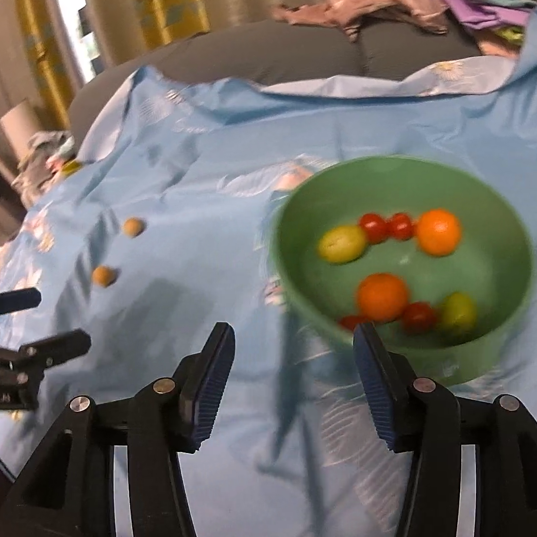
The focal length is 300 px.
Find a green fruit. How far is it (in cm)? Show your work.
Pixel: (342, 243)
Edge pixels: (317, 252), (365, 236)
Span in pixels = sqrt((365 - 317)^2 + (252 - 236)^2) = 51 px
True span ≈ 4.7 cm
Distance = focal length * true span / span in pixels = 300 * 4.7 / 51 = 27.6 cm
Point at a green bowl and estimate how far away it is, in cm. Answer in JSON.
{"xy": [491, 265], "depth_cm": 22.8}
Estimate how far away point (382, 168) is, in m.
0.278
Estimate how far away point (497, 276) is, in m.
0.217
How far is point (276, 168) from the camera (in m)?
0.358
